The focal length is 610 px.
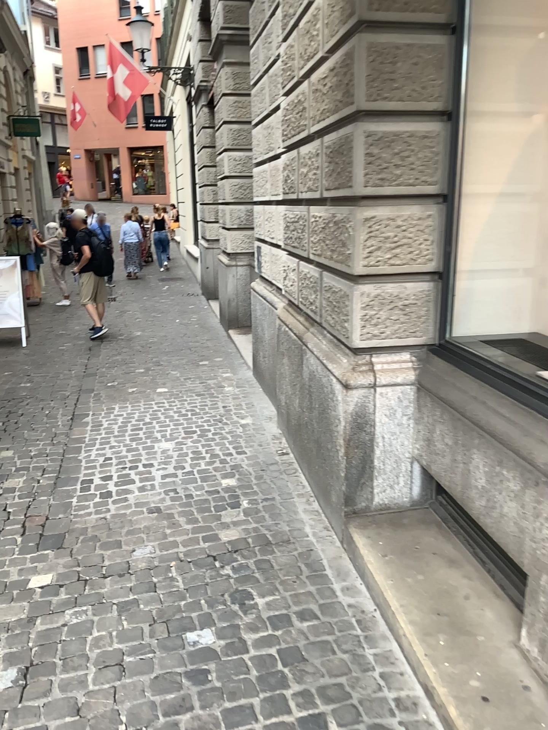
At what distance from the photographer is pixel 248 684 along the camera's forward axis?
1956 mm

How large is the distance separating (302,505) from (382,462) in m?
0.71

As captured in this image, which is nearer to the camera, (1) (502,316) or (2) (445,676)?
(2) (445,676)

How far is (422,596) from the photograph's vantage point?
217 cm

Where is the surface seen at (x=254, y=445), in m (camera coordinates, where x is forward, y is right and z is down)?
(4.05, -0.13, 0.59)

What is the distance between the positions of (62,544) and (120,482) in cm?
70

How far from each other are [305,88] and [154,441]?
2427 mm

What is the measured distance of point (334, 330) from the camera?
9.64ft

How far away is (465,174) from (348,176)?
1.62ft

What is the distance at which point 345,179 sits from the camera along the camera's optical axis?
2703 millimetres

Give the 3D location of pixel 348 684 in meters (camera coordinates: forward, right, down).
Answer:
(1.94, 0.24, 1.05)

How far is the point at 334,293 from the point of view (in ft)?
9.48

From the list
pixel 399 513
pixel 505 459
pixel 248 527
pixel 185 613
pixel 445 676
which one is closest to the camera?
pixel 445 676

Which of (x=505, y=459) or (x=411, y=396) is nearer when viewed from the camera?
(x=505, y=459)

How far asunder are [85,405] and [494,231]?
341cm

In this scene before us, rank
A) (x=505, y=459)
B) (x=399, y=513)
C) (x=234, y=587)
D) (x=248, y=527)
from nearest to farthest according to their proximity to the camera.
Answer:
(x=505, y=459) < (x=234, y=587) < (x=399, y=513) < (x=248, y=527)

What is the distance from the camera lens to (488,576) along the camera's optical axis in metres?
2.20

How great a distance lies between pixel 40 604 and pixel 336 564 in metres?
1.22

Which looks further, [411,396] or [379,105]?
[411,396]

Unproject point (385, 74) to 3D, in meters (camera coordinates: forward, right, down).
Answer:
(2.41, 0.45, -1.13)

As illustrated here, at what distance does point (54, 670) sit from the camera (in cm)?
204

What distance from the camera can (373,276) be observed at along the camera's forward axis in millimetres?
2586

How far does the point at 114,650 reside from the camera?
6.98 ft
